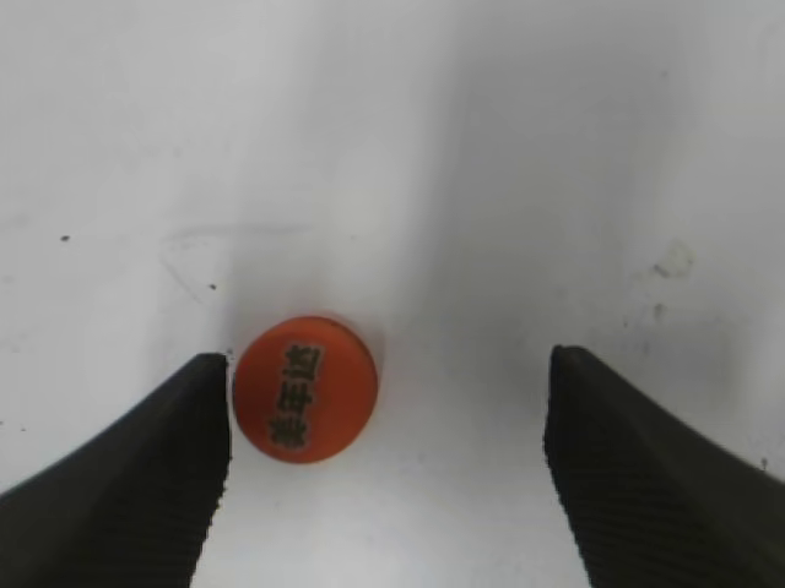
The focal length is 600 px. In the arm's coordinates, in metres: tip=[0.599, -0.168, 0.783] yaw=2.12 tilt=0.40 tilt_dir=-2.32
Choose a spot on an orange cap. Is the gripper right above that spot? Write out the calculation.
Orange cap: at (307, 382)
Going straight down, the gripper lands at: (393, 385)
Error right in the image ≈ -0.016 m
Error up in the image ≈ 0.003 m
Image right, in the arm's axes = (cos(yaw), sin(yaw)) = (cos(2.12), sin(2.12)) = (-0.522, 0.853)
Image up, in the arm's axes = (-sin(yaw), cos(yaw)) = (-0.853, -0.522)
Move = error right × image right + error up × image up = -0.016 × (-0.522, 0.853) + 0.003 × (-0.853, -0.522) = (0.006, -0.015) m
New position = tip + move = (0.599, -0.168) + (0.006, -0.015) = (0.605, -0.183) m
Length of the move = √(0.006² + (-0.015)²) = 0.016 m
Lined up (within 0.02 m)? 0.016 < 0.02, so yes
